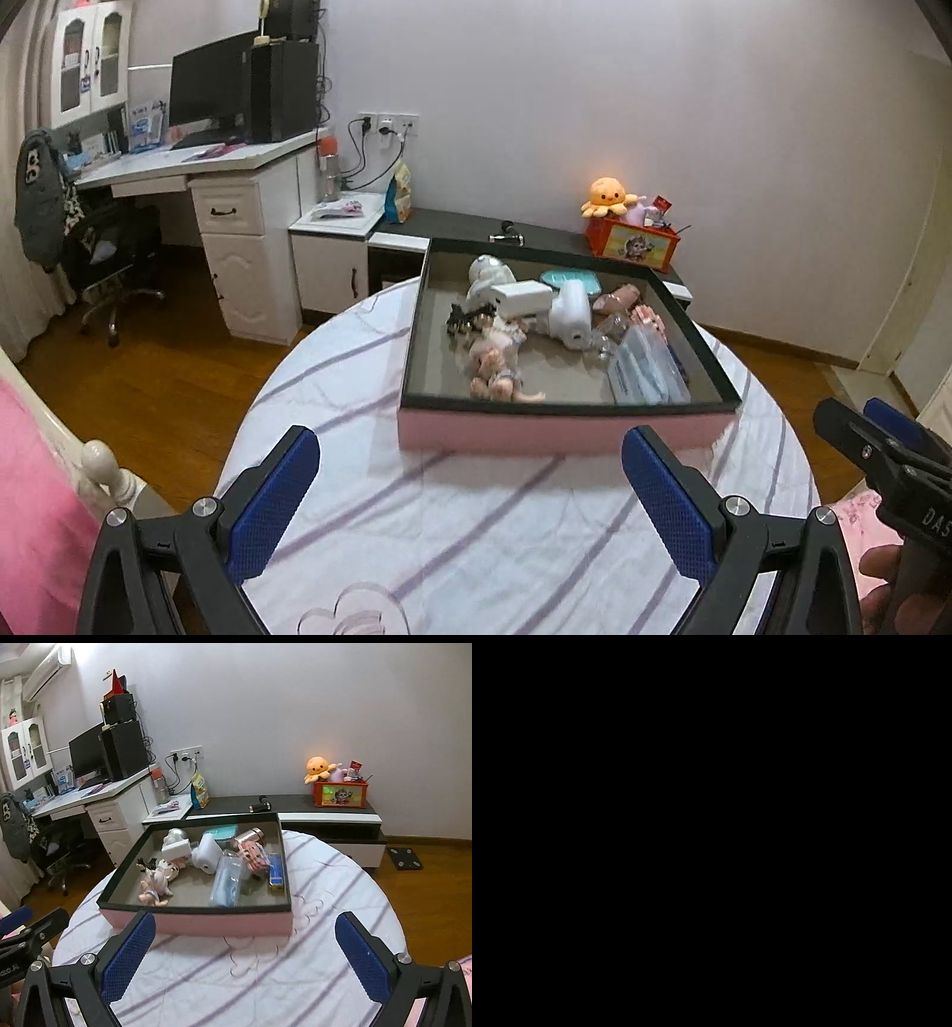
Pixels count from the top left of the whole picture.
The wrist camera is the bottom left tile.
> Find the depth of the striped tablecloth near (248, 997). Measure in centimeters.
Roughly 18.3 centimeters from the viewpoint.
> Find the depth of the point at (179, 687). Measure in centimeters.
Roughly 117.0 centimeters from the viewpoint.
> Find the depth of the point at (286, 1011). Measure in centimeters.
Roughly 16.1 centimeters from the viewpoint.
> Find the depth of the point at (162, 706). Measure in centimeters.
Roughly 125.7 centimeters from the viewpoint.
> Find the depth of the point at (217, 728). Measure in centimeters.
Roughly 129.7 centimeters from the viewpoint.
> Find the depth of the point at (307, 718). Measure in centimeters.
Roughly 114.7 centimeters from the viewpoint.
